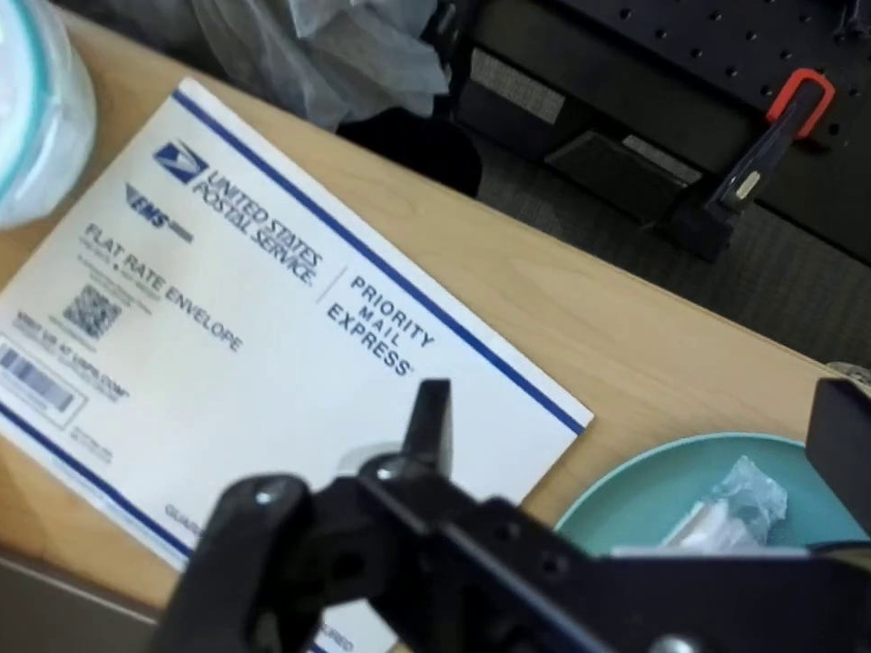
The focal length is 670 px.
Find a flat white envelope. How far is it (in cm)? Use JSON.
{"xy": [280, 353], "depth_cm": 39.5}
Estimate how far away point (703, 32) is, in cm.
41.6
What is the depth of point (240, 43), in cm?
37.7
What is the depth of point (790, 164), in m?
0.43
